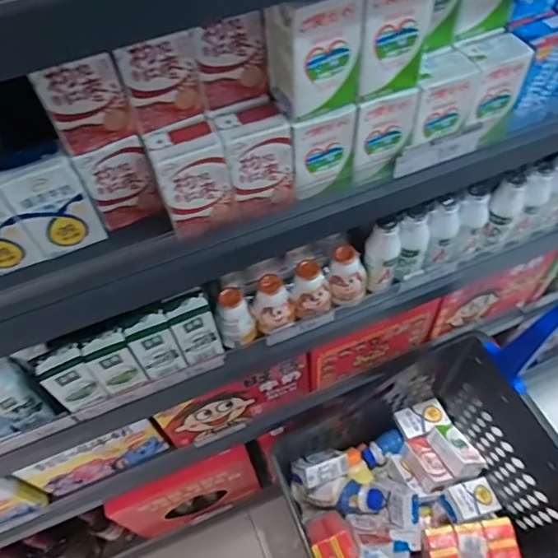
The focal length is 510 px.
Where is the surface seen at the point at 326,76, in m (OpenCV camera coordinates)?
(0.041, -0.175, 0.442)

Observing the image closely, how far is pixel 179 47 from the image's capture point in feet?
1.403

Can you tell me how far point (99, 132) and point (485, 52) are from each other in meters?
0.382

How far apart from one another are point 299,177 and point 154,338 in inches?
11.16

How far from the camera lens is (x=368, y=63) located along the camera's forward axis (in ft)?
1.473

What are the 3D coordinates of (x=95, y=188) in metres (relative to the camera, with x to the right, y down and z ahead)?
(-0.180, -0.089, 0.500)

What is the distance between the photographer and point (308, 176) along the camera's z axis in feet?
1.731

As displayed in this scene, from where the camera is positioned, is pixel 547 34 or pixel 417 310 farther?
pixel 417 310

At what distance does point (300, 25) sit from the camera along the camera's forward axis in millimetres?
396

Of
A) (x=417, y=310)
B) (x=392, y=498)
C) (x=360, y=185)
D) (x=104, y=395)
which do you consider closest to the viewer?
(x=360, y=185)

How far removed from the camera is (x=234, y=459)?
1.061 metres

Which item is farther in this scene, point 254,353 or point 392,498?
point 392,498

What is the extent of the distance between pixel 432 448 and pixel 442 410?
0.091m

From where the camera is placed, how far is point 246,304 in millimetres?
704

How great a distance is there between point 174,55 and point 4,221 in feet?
0.722

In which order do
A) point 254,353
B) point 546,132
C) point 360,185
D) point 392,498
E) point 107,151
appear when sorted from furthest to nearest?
point 392,498 > point 254,353 > point 546,132 > point 360,185 > point 107,151

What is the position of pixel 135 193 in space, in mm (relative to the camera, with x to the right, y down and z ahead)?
(-148, -88, 526)

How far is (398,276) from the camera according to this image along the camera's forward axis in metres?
0.787

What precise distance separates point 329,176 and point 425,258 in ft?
0.963

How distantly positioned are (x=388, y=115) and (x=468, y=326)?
68.3 centimetres

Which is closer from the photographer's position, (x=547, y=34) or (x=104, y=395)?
(x=547, y=34)

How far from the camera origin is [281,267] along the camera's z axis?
0.777 metres

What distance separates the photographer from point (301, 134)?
0.481 meters
